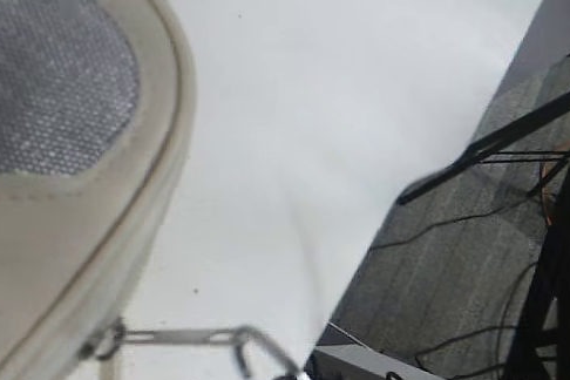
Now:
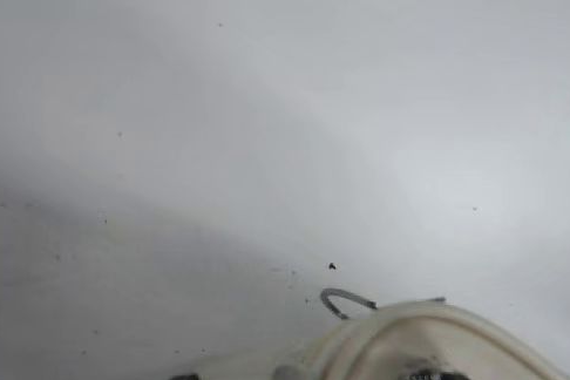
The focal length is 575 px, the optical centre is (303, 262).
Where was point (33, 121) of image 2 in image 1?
out of view
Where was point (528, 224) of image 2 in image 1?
[289, 49]
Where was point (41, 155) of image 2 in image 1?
out of view
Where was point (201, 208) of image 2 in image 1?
out of view
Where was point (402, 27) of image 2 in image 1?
out of view
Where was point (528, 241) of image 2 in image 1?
[285, 63]
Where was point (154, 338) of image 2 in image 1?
out of view
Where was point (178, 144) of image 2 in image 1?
out of view
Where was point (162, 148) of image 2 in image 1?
out of view
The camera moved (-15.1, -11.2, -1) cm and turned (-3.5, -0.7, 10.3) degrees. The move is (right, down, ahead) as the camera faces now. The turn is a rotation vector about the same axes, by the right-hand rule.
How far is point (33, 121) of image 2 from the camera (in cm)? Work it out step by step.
Match in image 1: out of view, so can't triangulate
Depth by eye ≈ 23.8 cm
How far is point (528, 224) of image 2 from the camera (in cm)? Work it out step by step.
Match in image 1: (289, 49)
Lens distortion: small
With the camera's turn undone = (289, 49) rotated by (3.5, 0.7, -10.3) degrees = (254, 14)
Parallax in x = 254 − 528 = -274 px
Pixels from centre = 254 − 303 = -49 px
Depth = (focal length × move right − pixels from centre × move ahead) / parallax = (575 × (-15.1) − (-49) × (-1)) / (-274) = (-8682.5 − 49) / (-274) = -8731.5 / (-274) = 31.9 cm
